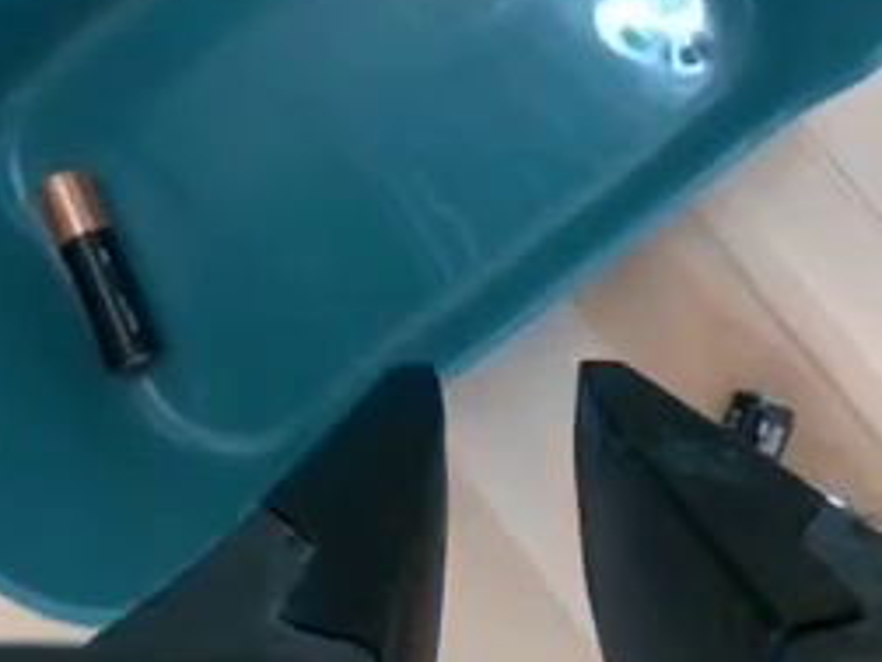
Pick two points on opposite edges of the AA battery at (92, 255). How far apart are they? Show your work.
True size ~ 5.0 cm
Edges: (60, 173), (137, 368)
Size in pixels = sqrt((137 - 60)**2 + (368 - 173)**2) = 210 px
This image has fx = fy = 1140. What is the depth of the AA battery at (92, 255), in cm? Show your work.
Distance = focal length * true size / size in pixels = 1140 * 5.0 / 210 = 27.1 cm
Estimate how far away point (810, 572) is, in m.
0.066
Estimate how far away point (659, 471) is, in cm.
8.4
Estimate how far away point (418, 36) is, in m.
0.273
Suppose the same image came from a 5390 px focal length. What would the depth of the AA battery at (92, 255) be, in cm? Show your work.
Distance = focal length * true size / size in pixels = 5390 * 5.0 / 210 = 128.3 cm
